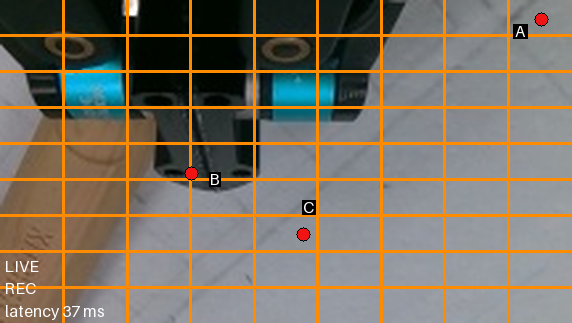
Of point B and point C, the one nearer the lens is point B.
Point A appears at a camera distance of 113 millimetres.
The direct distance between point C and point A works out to 66 millimetres.
